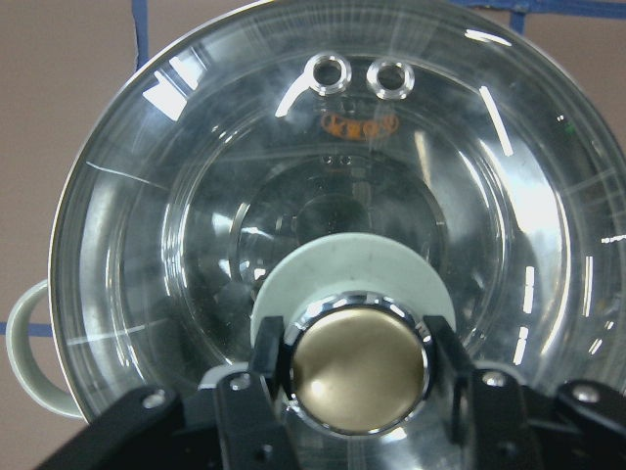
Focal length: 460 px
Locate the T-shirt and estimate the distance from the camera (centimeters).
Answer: not in view
